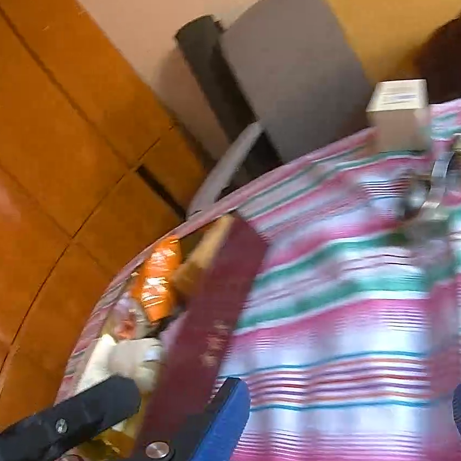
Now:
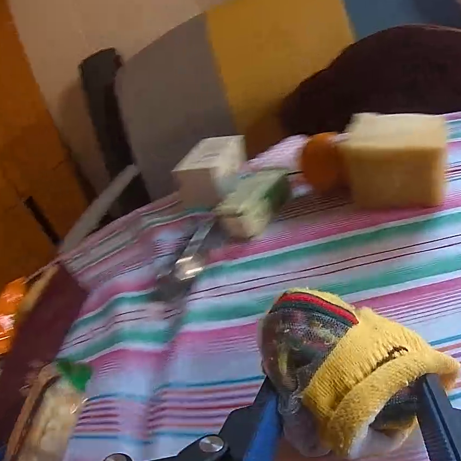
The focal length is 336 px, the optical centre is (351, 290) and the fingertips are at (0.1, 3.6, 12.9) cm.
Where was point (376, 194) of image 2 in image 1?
out of view
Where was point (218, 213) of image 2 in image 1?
[460, 151]
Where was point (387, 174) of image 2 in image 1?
out of view
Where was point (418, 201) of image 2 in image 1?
out of view
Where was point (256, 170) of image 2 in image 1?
out of view
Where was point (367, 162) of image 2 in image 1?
out of view
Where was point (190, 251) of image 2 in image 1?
[438, 188]
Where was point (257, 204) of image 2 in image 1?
out of view
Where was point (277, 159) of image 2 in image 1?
out of view
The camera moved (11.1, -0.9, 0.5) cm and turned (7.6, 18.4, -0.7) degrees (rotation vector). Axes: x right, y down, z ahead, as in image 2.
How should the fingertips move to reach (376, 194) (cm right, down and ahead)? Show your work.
In image 1: out of view, so can't triangulate
Depth by eye: about 23.3 cm
Right of the camera: about 1.8 cm
Down from the camera: about -6.9 cm
Offset = (right, down, depth) - fingertips = (1.8, -6.9, 23.3) - (0.1, 3.6, 12.9) = (1.7, -10.5, 10.4) cm
Between the fingers? no
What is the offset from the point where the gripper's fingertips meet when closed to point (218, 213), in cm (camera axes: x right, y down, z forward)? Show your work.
In image 1: (460, 151)
Lens distortion: too large to triangulate
Depth by eye: about 24.4 cm
Right of the camera: about -10.4 cm
Down from the camera: about -6.0 cm
Offset = (right, down, depth) - fingertips = (-10.4, -6.0, 24.4) - (0.1, 3.6, 12.9) = (-10.5, -9.6, 11.5) cm
Between the fingers? no
